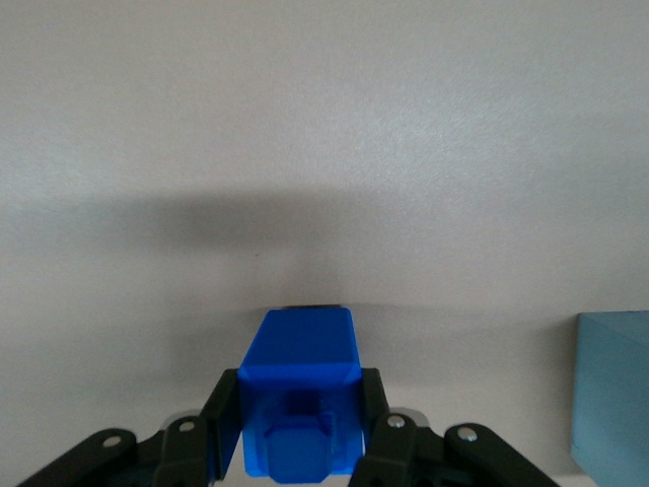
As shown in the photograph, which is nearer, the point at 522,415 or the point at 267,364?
the point at 267,364

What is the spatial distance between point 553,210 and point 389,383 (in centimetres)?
13.4

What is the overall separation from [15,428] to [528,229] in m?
0.32

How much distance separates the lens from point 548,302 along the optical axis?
22.2 centimetres

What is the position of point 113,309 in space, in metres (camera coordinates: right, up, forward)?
(-0.124, -0.038, 0.222)

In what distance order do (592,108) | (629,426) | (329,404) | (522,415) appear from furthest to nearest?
(522,415)
(592,108)
(629,426)
(329,404)

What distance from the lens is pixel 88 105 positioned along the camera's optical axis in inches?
8.09

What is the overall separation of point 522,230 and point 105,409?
10.39 inches

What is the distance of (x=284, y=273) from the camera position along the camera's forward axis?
0.720ft

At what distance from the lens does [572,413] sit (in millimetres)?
229

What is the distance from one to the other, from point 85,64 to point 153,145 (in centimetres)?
5.3

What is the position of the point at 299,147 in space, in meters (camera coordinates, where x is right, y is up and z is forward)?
(-0.016, 0.052, 0.209)

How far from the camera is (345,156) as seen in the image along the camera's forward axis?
0.21m

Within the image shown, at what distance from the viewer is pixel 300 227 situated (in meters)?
0.22

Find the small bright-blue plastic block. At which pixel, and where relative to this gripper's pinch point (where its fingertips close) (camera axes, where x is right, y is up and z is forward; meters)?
(300, 406), offset (-0.001, -0.007, -0.010)

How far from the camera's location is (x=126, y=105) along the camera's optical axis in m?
0.20

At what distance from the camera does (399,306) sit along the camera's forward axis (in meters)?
0.22

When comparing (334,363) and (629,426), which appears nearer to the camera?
(334,363)
